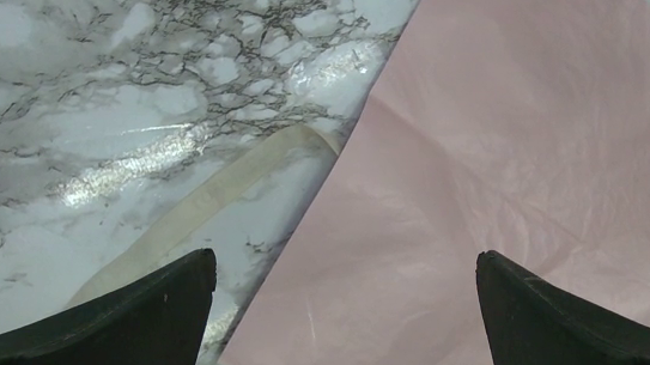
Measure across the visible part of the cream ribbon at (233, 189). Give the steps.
Real size ≈ 22.3 cm
Opposite edges: (85, 282), (321, 134)
Size in pixels = √((321 - 85)² + (282 - 134)²) = 279 px
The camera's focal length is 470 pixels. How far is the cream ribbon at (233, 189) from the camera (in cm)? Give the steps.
Depth = focal length × real size / size in pixels = 470 × 22.3 / 279 = 37.6 cm
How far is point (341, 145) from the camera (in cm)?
42.3
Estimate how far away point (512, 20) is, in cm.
47.4
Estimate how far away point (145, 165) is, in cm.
36.8
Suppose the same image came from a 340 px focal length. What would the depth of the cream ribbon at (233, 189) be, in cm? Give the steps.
Depth = focal length × real size / size in pixels = 340 × 22.3 / 279 = 27.2 cm
